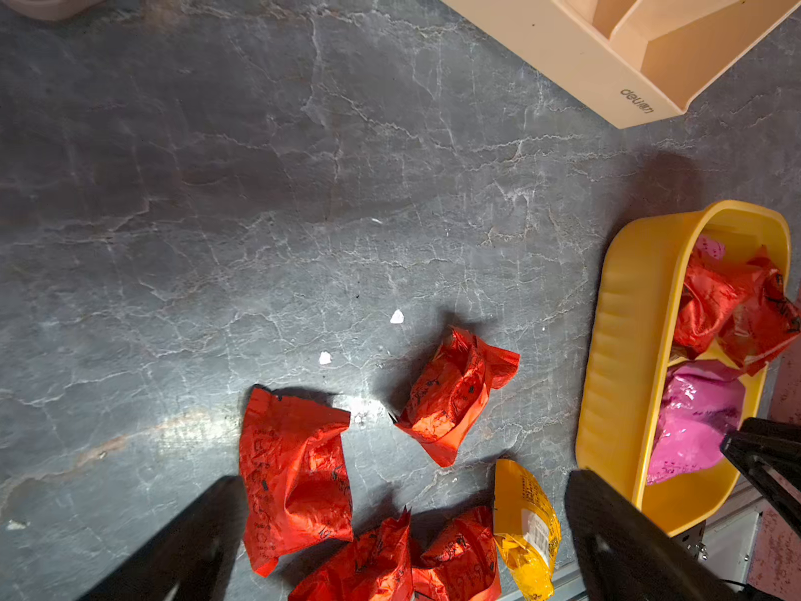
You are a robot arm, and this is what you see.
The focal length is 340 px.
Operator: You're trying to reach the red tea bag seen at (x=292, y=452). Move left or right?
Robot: left
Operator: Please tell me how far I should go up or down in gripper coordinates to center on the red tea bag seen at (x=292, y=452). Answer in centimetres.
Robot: down by 5 cm
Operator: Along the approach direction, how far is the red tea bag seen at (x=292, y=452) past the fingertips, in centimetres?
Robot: 5 cm
